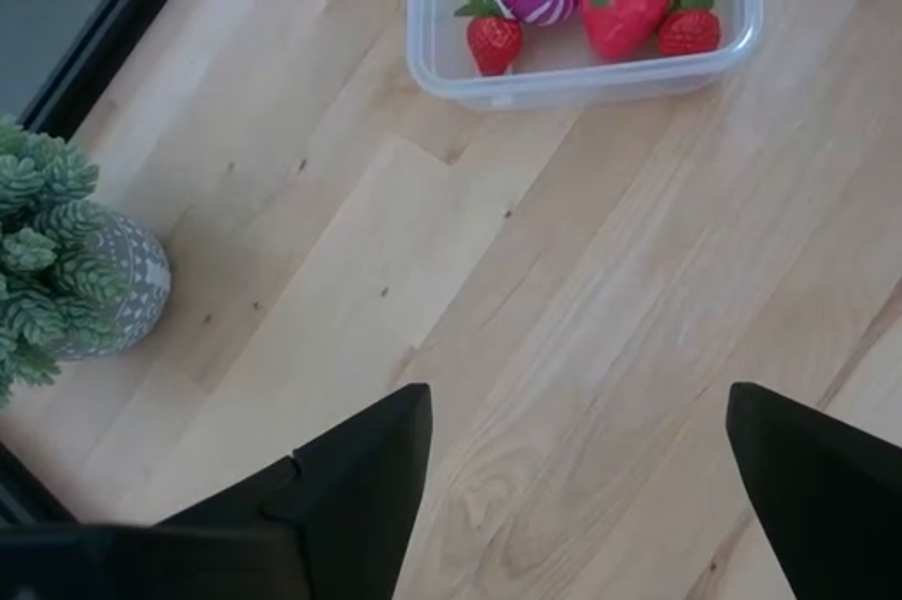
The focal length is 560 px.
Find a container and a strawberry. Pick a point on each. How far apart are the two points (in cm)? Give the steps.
Container: at (557, 78), depth: about 27.2 cm
Strawberry: at (689, 31), depth: about 28.4 cm
Offset across the image: about 7.4 cm
Depth offset = 28.4 - 27.2 = 1.2 cm
Distance = sqrt(offset across the image^2 + depth offset^2) = sqrt(7.4^2 + 1.2^2) = 7.5 cm
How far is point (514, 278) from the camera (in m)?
0.312
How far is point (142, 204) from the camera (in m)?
0.368
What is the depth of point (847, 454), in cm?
7.4
